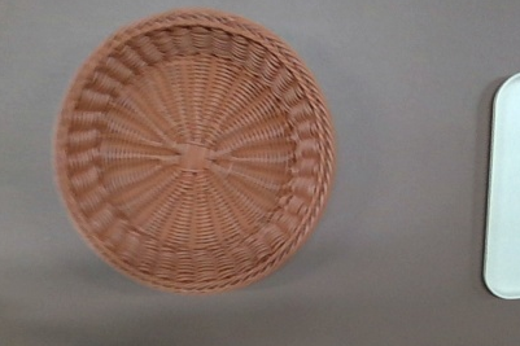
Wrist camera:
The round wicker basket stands 57 mm high.
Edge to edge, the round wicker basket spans 288 mm.
